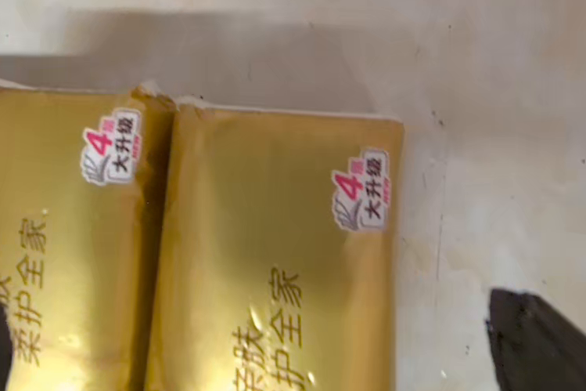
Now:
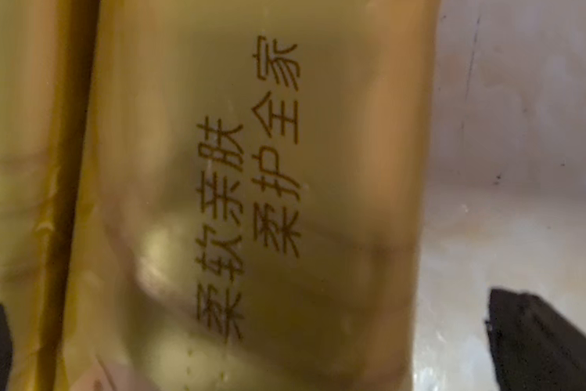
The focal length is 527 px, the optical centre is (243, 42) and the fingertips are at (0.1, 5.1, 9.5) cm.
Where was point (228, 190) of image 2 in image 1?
[255, 382]
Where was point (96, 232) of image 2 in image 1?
out of view
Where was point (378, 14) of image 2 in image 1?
[351, 251]
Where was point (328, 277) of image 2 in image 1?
out of view
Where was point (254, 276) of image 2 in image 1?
out of view
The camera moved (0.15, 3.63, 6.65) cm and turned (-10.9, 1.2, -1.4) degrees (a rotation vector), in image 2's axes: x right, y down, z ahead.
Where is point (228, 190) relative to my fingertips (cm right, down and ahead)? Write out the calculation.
Same point in image 1: (255, 382)
Lens distortion: small, but non-square pixels can throw off triangulation
Depth by eye ≈ 11.2 cm
Right of the camera ≈ -0.3 cm
Down from the camera ≈ 2.9 cm
From the fingertips = (right, down, depth) − fingertips = (-0.3, 2.9, 11.2) − (0.1, 5.1, 9.5) = (-0.4, -2.2, 1.7) cm
Between the fingers? no
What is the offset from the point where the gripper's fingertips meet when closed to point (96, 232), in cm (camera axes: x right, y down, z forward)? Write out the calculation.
Same point in image 1: out of view, so can't triangulate
Depth by eye ≈ 12.1 cm
Right of the camera ≈ -3.4 cm
Down from the camera ≈ 4.1 cm
From the fingertips = (right, down, depth) − fingertips = (-3.4, 4.1, 12.1) − (0.1, 5.1, 9.5) = (-3.5, -1.0, 2.6) cm
Between the fingers? no
